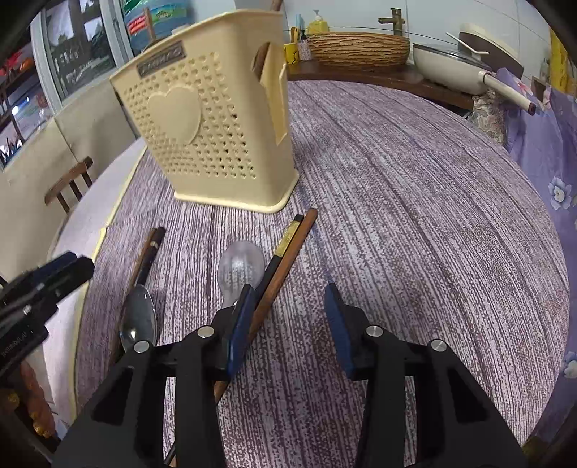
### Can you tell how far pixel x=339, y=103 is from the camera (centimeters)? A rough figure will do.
Maybe 34 centimeters.

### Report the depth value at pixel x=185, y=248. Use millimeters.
Somewhere near 174 millimeters.

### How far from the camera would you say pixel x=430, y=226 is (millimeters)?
Somewhere near 154 millimeters.

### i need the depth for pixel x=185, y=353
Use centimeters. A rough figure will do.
That's 6 centimeters.

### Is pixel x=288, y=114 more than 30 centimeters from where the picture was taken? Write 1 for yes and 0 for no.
0

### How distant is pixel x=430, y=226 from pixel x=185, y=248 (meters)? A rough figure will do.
Best guess: 0.20 meters.

